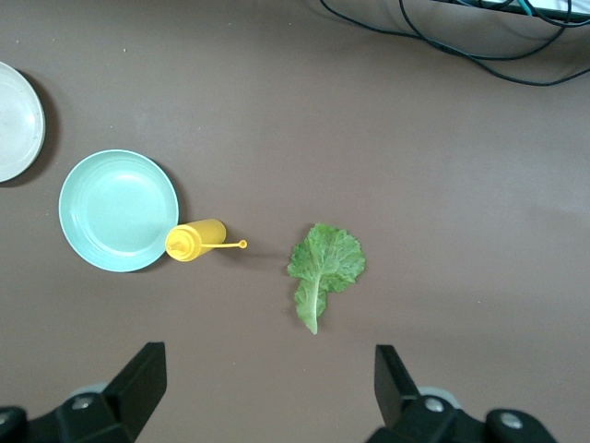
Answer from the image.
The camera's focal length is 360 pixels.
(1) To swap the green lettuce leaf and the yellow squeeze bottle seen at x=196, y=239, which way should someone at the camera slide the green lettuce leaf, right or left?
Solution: left
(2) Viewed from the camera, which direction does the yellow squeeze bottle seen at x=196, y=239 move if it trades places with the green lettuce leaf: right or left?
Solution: right
